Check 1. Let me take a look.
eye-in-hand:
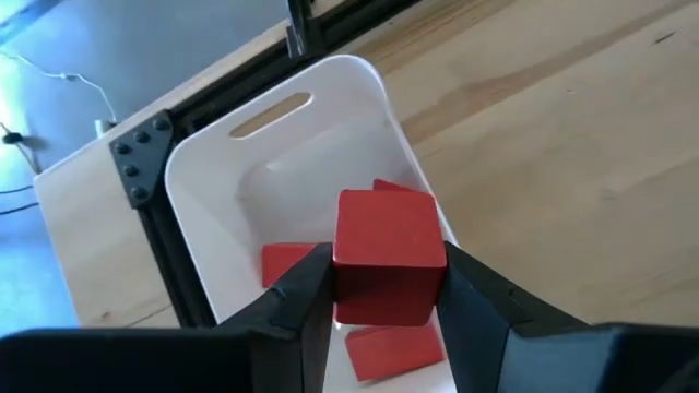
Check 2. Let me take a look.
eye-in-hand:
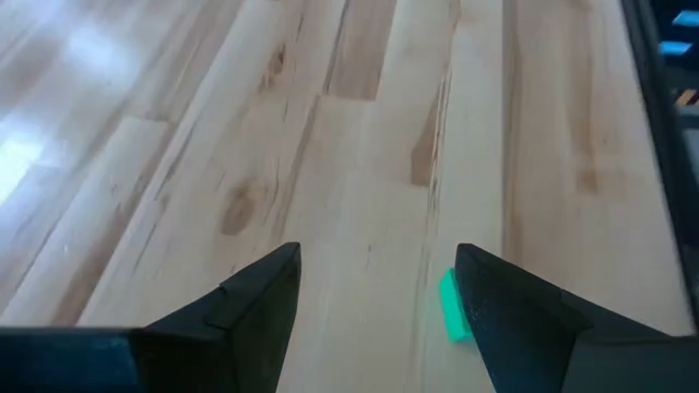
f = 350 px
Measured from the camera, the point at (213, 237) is 21 centimetres away.
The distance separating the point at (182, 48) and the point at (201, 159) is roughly 12 centimetres.
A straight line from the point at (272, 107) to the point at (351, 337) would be 16 centimetres long.
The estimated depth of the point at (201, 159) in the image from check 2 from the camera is 23 centimetres.
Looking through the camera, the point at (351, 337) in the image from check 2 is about 18 centimetres away.
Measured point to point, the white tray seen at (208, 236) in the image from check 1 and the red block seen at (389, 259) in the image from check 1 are 16 centimetres apart.
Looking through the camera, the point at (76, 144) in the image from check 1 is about 145 centimetres away.
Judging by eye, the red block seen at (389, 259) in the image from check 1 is 9 centimetres from the camera.
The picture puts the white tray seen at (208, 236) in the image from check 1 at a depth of 22 centimetres.
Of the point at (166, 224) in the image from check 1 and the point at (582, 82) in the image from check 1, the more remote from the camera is the point at (166, 224) in the image from check 1.
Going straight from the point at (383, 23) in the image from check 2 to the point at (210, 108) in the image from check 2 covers 16 centimetres.
